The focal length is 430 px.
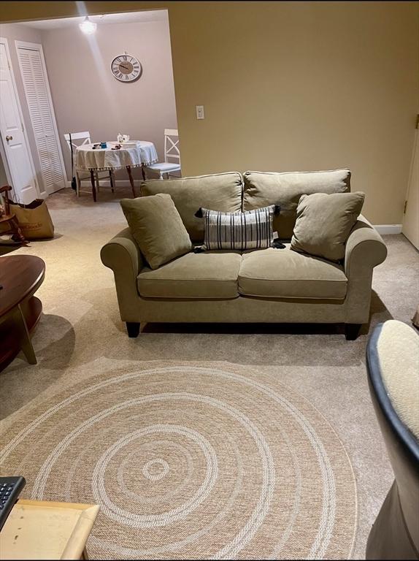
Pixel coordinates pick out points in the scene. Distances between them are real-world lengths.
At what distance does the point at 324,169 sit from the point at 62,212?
11.2ft

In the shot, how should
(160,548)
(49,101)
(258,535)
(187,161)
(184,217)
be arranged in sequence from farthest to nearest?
(49,101) → (187,161) → (184,217) → (258,535) → (160,548)

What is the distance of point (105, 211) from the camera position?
561 centimetres

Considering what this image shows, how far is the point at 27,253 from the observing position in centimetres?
423

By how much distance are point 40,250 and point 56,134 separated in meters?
3.20

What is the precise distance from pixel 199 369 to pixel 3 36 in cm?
517

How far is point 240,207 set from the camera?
9.56 feet

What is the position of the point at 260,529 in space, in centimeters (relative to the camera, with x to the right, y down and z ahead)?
(17, 83, 144)

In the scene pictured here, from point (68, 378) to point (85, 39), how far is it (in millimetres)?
5717

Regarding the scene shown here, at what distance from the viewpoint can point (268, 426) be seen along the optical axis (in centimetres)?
191

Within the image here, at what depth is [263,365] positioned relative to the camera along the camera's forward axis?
234 centimetres

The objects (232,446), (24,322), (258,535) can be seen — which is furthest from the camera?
(24,322)

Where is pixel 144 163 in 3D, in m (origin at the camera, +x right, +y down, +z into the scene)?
(-0.87, -1.57, 5.82)

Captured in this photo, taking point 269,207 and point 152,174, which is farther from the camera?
point 152,174

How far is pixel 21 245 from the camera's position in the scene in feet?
14.5

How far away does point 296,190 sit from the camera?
281cm

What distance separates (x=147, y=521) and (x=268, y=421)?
0.68 metres

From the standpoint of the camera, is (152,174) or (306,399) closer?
(306,399)

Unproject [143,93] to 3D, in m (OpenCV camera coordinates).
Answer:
(-0.98, -2.79, 6.44)

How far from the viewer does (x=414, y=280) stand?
10.6 ft

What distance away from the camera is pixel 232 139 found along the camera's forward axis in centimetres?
391

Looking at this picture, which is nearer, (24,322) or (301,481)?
(301,481)

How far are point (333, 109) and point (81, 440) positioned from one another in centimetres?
326
